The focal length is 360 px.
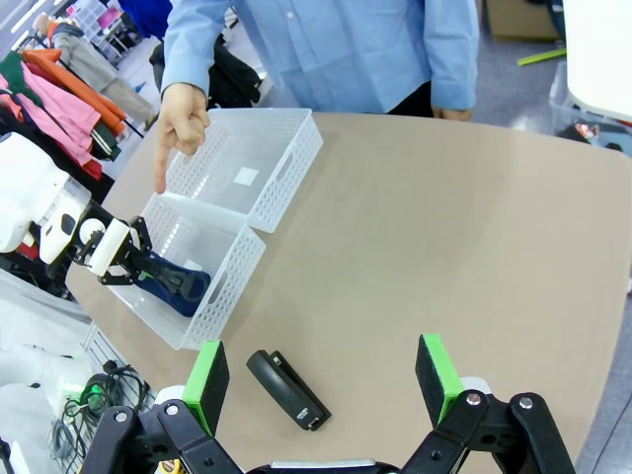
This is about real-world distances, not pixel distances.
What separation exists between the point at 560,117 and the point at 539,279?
4.714 feet

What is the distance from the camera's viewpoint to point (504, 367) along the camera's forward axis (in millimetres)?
341

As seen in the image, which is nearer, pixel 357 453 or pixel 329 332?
pixel 357 453

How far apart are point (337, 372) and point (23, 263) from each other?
7.546 ft

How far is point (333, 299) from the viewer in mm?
475

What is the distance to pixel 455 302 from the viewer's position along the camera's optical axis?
15.75 inches

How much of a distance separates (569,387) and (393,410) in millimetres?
204

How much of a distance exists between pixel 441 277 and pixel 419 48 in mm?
389

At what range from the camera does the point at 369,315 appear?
44.2 centimetres

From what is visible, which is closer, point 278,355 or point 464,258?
point 464,258

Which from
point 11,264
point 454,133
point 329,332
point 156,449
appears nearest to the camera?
point 156,449

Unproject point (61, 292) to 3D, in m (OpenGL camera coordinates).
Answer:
(-1.998, -0.386, -2.297)

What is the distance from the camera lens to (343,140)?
59.9 centimetres

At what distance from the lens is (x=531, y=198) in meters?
0.406

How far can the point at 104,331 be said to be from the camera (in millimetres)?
681

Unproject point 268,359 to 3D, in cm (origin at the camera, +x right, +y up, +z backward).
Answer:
(-6.0, -14.3, -42.4)

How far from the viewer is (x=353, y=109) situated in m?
0.639
